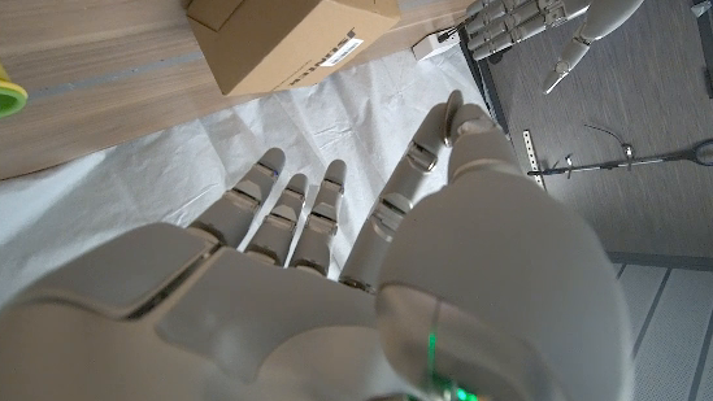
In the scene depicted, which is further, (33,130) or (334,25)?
(33,130)

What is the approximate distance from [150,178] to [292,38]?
1.536ft

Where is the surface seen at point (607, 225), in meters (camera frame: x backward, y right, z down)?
(-1.894, 1.605, 0.145)

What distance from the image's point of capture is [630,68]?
1.514m

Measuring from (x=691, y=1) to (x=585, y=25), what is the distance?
1660 mm

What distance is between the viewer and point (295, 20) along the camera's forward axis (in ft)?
0.729

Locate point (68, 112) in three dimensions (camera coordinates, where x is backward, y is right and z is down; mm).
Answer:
(-350, -361, -102)

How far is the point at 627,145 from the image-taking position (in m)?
1.648

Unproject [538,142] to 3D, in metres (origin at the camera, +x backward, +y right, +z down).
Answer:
(-1.981, 1.226, -0.367)

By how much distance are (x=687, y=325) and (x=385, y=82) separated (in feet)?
5.869

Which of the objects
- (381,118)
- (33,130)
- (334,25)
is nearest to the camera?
(334,25)

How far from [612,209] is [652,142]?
16.90 inches

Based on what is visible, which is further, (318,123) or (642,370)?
(642,370)

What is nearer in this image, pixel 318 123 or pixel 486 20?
pixel 486 20

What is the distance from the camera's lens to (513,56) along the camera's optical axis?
1.861 meters

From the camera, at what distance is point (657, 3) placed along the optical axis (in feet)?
4.468

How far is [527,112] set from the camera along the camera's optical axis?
194.3 centimetres

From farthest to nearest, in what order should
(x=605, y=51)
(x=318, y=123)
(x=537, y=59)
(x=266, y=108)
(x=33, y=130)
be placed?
(x=537, y=59) > (x=605, y=51) > (x=318, y=123) > (x=266, y=108) > (x=33, y=130)

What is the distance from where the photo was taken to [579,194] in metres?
1.932

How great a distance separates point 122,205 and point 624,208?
94.61 inches

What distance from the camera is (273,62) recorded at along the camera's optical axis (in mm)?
265

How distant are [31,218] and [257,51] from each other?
20.46 inches

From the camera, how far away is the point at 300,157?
2.285 ft
